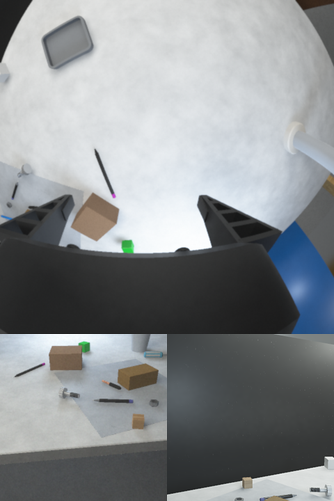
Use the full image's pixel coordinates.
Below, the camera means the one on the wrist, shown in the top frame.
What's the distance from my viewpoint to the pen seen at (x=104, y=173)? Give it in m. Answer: 0.321 meters
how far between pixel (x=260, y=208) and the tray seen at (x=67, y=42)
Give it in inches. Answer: 26.5 inches
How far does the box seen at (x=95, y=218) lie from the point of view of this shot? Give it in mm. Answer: 317 millimeters
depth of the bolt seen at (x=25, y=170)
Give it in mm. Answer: 269 millimeters
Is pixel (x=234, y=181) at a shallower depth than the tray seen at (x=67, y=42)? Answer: no
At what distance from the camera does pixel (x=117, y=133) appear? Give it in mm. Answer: 294 millimeters
